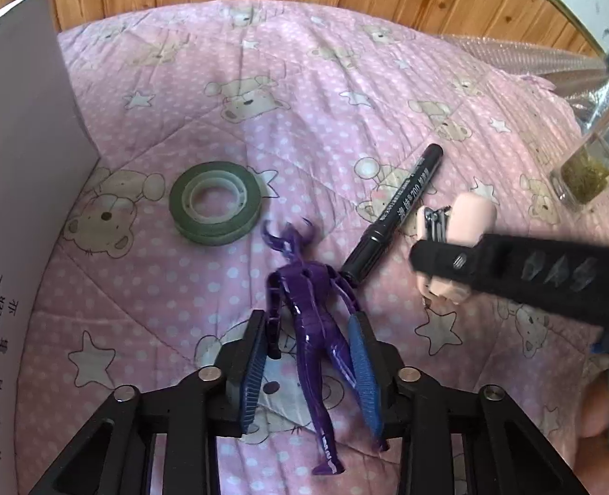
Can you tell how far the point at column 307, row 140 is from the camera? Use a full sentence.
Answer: The camera is separated from the point at column 307, row 140 by 7.1in.
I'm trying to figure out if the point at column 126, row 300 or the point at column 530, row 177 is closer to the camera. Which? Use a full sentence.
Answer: In this photo, of the point at column 126, row 300 and the point at column 530, row 177, the one closer to the camera is the point at column 126, row 300.
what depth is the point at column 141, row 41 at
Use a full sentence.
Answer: Measured from the camera, the point at column 141, row 41 is 8.6in away.
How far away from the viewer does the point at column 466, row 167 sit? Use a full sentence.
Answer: The picture puts the point at column 466, row 167 at a depth of 8.0in.
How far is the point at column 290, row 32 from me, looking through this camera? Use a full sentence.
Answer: The estimated depth of the point at column 290, row 32 from the camera is 10.1in.
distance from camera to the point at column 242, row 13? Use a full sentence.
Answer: In camera coordinates, the point at column 242, row 13 has a depth of 10.5in.
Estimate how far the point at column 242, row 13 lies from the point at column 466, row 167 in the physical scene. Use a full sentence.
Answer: The straight-line distance between the point at column 466, row 167 and the point at column 242, row 13 is 12.4in.
